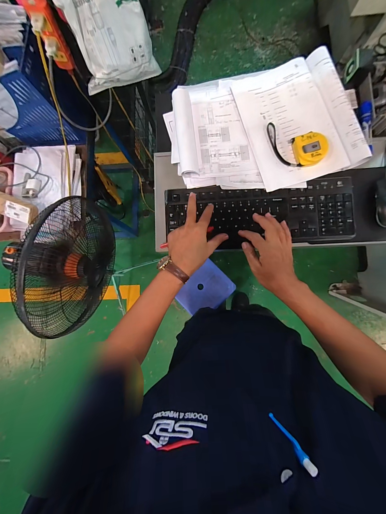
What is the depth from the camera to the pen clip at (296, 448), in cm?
18.5
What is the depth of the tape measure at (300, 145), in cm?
46.7
